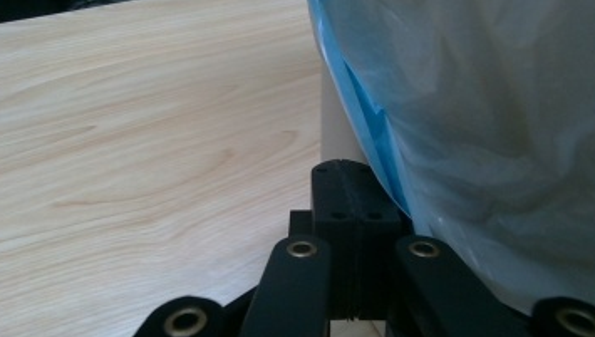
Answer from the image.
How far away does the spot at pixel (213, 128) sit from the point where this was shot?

approx. 9.3 in

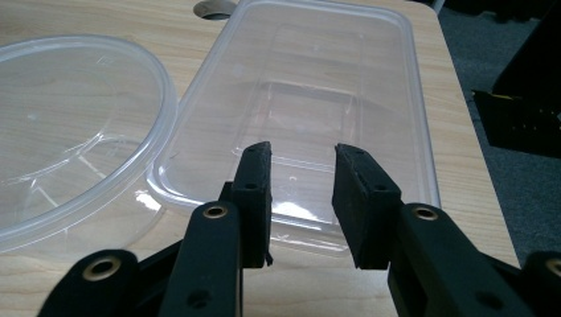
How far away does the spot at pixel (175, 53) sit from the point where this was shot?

approx. 10.4 in

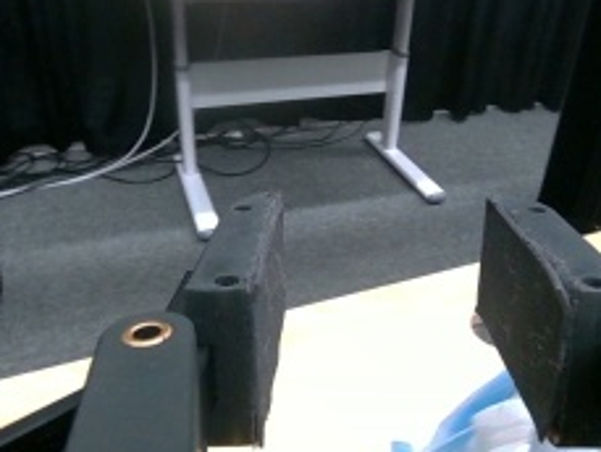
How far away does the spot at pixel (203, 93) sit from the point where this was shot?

approx. 70.2 in

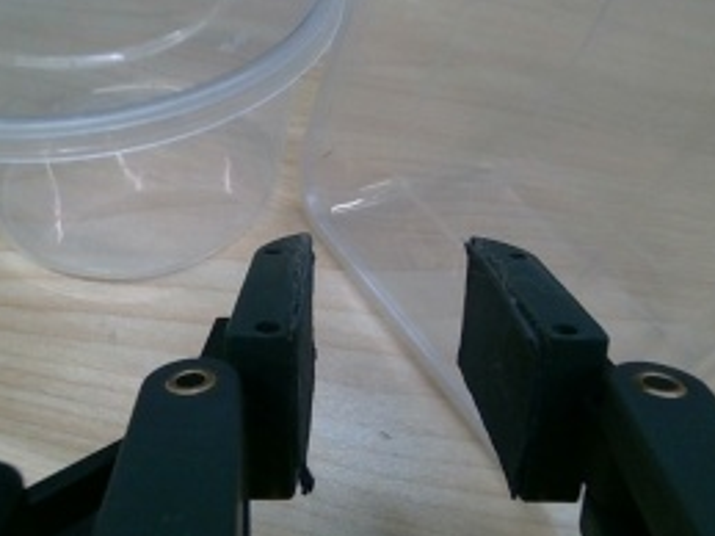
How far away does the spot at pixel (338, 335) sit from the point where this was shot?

approx. 6.3 in

